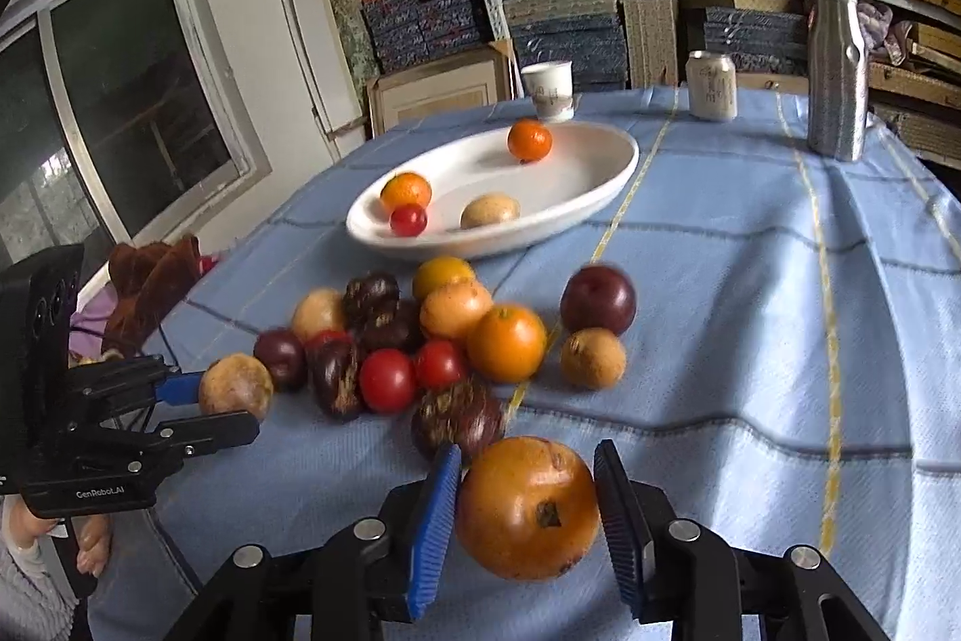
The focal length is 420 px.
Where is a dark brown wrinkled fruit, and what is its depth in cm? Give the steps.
Location: (464, 415)
Opposite edges: (413, 437), (502, 408)
Apparent size = sqrt((502 - 413)^2 + (437 - 408)^2) = 94 px
Actual size: about 4.0 cm
Distance = focal length * actual size / apparent size = 420 * 4.0 / 94 = 17.9 cm
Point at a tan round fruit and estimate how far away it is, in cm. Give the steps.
Location: (592, 356)
Opposite edges: (560, 358), (626, 358)
Apparent size = 626 - 560 = 66 px
Actual size: about 2.9 cm
Distance = focal length * actual size / apparent size = 420 * 2.9 / 66 = 18.5 cm
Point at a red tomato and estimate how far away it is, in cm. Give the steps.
Location: (389, 381)
Opposite edges: (380, 350), (394, 412)
Apparent size = sqrt((394 - 380)^2 + (412 - 350)^2) = 64 px
Actual size: about 3.2 cm
Distance = focal length * actual size / apparent size = 420 * 3.2 / 64 = 21.0 cm
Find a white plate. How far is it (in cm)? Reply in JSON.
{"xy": [588, 167], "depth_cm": 36.0}
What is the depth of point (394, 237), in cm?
32.8
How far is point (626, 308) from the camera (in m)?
0.194
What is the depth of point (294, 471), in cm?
18.6
